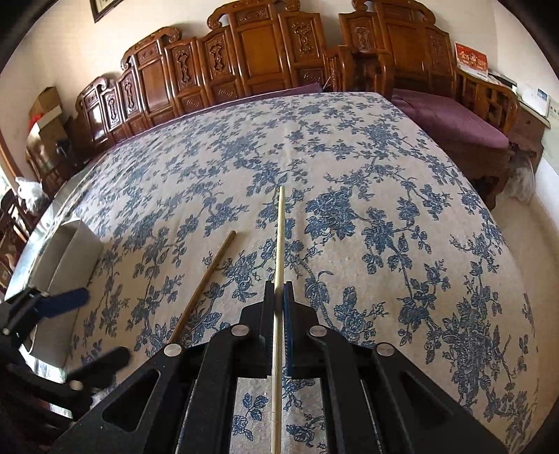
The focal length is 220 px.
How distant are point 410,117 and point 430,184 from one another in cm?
52.9

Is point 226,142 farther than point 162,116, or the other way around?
point 162,116

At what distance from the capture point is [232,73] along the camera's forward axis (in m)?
0.92

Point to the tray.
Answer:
(66, 265)

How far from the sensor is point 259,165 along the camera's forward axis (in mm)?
274

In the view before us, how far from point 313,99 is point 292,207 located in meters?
0.39

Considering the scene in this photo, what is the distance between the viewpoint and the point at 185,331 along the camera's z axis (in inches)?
5.81

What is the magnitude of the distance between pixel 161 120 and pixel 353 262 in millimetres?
1485

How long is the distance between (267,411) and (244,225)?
0.536ft

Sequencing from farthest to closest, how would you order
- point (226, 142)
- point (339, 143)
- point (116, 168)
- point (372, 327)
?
point (116, 168), point (226, 142), point (339, 143), point (372, 327)

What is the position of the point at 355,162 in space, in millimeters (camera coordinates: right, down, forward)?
(95, -91, 244)

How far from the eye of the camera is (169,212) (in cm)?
25.0

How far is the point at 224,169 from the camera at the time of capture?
28.4 centimetres

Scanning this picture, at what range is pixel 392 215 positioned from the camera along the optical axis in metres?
0.18

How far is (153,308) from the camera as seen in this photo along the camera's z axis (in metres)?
0.17

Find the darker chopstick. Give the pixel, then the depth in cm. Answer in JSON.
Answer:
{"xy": [206, 279], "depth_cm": 17.4}

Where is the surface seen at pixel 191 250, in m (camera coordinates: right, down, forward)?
(-0.085, 0.015, 0.200)

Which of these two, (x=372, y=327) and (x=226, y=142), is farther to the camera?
(x=226, y=142)

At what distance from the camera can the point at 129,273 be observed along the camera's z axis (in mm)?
197

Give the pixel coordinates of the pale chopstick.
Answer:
(280, 231)
